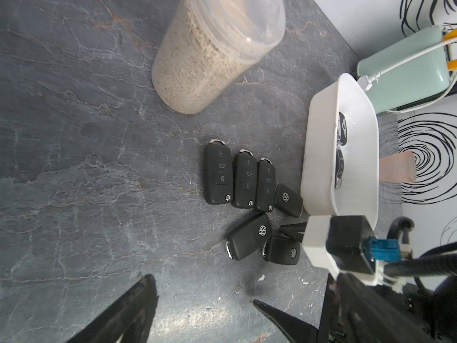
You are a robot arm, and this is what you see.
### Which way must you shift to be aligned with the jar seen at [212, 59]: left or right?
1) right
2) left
2

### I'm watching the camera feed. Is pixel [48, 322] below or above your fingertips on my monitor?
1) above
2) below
2

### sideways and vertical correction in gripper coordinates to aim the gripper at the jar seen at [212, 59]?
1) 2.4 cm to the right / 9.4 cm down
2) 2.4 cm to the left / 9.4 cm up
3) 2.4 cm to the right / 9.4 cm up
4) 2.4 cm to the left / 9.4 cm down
2

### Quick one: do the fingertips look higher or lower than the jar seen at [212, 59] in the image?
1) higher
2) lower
2

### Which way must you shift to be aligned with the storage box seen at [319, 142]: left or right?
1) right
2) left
1

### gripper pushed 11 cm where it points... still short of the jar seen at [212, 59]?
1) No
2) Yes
1

